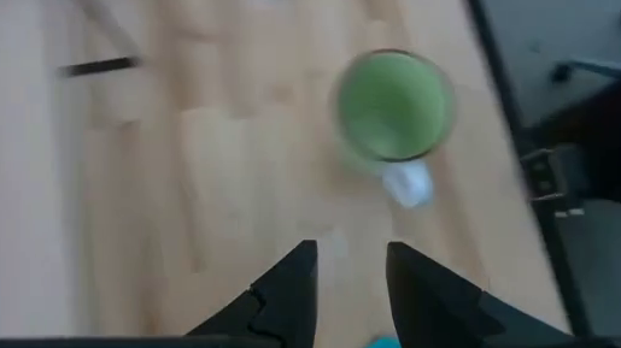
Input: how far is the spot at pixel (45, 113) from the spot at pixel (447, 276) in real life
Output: 0.423 m
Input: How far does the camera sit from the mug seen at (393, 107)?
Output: 0.356 m
